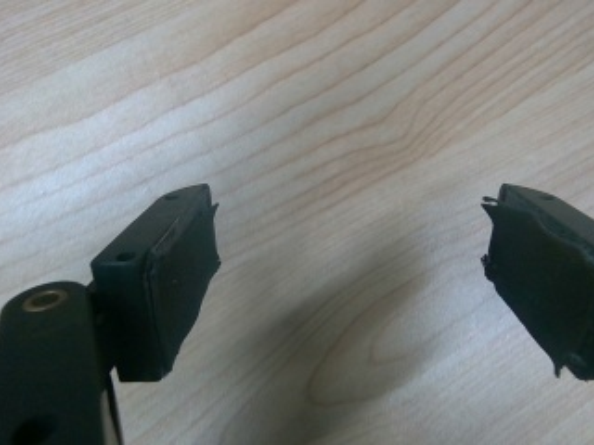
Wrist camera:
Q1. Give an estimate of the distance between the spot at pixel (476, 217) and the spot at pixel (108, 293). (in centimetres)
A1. Estimated: 11 cm.

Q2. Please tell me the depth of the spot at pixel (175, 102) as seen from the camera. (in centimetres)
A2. About 13 cm from the camera.

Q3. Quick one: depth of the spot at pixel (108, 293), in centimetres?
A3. Looks like 7 cm.

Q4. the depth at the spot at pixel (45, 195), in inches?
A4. Roughly 5 in.

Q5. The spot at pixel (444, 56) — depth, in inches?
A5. Close to 5 in.

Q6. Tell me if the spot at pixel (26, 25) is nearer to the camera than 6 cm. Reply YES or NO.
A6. NO.

